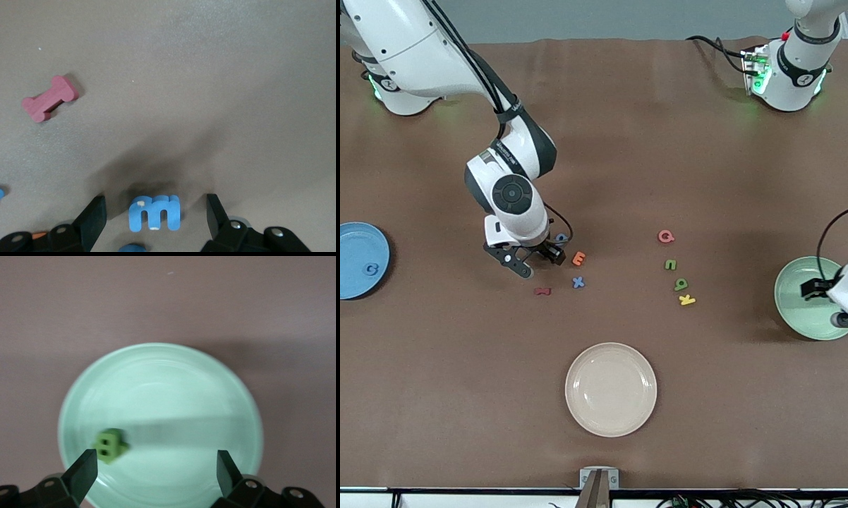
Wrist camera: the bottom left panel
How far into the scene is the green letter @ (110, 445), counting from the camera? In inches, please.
roughly 8.3 inches
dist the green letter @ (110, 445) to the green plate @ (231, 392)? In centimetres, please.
roughly 13.4 centimetres
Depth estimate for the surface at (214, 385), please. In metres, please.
roughly 0.204 metres
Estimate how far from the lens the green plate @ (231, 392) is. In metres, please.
roughly 0.197 metres
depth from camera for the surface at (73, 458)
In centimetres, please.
roughly 21.5 centimetres
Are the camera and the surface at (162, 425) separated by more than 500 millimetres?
no
